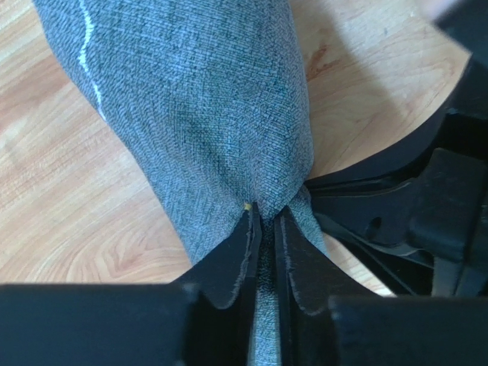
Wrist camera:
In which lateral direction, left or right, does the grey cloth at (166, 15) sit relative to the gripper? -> left
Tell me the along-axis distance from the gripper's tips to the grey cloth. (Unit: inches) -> 1.3
